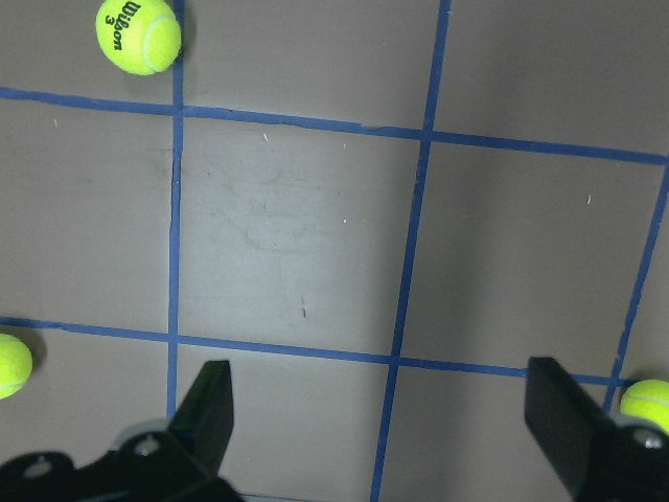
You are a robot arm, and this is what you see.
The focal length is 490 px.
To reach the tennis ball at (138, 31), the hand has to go left.
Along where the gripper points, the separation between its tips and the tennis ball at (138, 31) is twenty-six centimetres.
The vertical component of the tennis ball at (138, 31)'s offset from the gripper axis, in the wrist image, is sixteen centimetres up.
